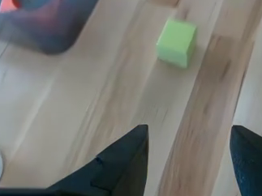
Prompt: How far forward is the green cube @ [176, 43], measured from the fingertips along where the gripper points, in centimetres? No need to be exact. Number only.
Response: 14

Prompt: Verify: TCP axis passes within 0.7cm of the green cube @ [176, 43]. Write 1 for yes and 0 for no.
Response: 0

